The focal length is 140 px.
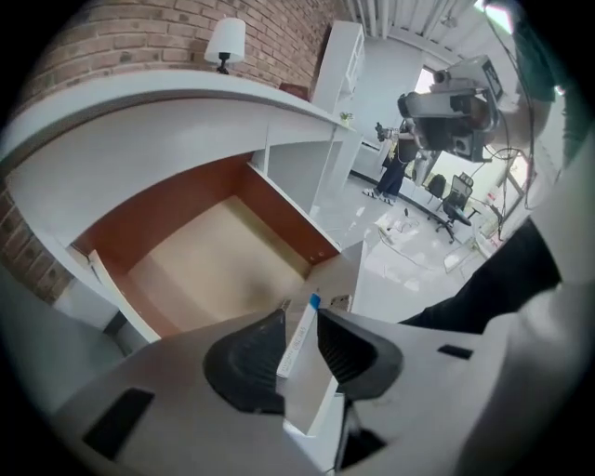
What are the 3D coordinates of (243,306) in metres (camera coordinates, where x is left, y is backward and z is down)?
(0.103, -0.229, 0.125)

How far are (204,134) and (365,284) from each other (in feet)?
3.264

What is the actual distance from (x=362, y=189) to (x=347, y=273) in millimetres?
2156

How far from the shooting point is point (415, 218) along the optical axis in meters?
1.837

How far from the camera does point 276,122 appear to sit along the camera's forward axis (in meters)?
0.216

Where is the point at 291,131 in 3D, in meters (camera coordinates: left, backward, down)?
(0.019, -0.281, -0.248)

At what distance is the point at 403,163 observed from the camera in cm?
146.6

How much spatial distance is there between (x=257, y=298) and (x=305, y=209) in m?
0.728

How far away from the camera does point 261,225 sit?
321mm

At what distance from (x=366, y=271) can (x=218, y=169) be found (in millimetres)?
1003

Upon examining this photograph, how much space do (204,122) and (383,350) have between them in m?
0.230

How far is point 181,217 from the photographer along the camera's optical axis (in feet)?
0.671

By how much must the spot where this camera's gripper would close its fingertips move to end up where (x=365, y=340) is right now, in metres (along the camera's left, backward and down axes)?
(-0.025, 0.053, -0.002)

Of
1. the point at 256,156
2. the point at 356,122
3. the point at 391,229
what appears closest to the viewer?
the point at 256,156

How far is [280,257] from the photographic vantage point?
1.029 ft

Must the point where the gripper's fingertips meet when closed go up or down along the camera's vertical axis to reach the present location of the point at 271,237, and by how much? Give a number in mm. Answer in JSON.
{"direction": "up", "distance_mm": 54}

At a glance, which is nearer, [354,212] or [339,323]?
[339,323]

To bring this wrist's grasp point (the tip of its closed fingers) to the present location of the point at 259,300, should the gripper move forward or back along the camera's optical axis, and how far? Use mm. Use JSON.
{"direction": "forward", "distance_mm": 139}

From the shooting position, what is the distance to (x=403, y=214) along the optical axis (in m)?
1.800

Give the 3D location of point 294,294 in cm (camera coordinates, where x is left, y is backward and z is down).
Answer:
(1.2, -28.5, 12.0)

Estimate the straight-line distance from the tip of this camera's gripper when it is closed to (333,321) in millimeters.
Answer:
30

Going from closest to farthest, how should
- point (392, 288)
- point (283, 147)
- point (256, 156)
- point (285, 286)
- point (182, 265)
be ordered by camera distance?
point (182, 265) < point (256, 156) < point (285, 286) < point (283, 147) < point (392, 288)

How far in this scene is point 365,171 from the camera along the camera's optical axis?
2338 mm

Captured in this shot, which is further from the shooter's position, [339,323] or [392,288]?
[392,288]

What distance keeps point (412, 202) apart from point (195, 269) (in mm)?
3205

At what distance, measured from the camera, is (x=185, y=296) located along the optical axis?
0.183 metres
